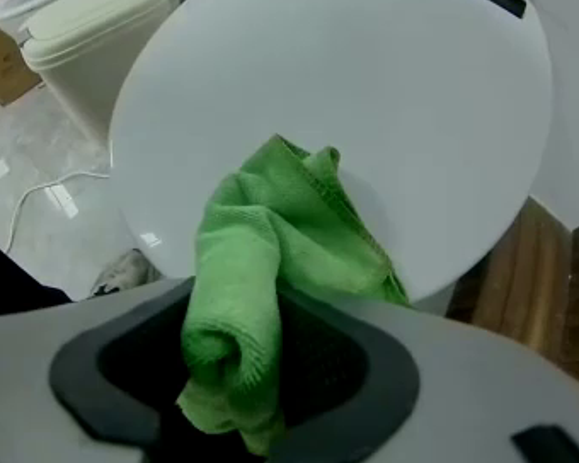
**farther from camera: the surface at x=96, y=138 than the cloth at x=269, y=274? Reply YES or NO.**
YES

**Tell me: the surface at x=254, y=339 or the surface at x=353, y=16, which is nearer the camera? Tell me briefly.**
Going with the surface at x=254, y=339.

**Would you say the surface at x=143, y=331 sits under 45 millimeters away from the camera? Reply YES or NO.**
NO

**Distance of the cloth at x=269, y=274 relative to the surface at x=70, y=21? A rough figure will do. Answer in a sentence.**
I get 470 millimeters.

**Of the surface at x=254, y=11 and the surface at x=99, y=271, which sits deeper in the scene? Answer in a sentence.**
The more distant is the surface at x=99, y=271.

**how far between the surface at x=99, y=271 and the surface at x=143, y=331
A rough figure will do. Tell me briefly.**
About 570 millimeters apart.

**Give me the depth of the surface at x=70, y=21. A rough figure will do. Tell me briefly.**
214 millimeters from the camera.

**What's the as-the-crow-flies distance from the surface at x=254, y=339 to the surface at x=353, y=16? A rough figure will do. Tell me briefly.**
~247 millimeters

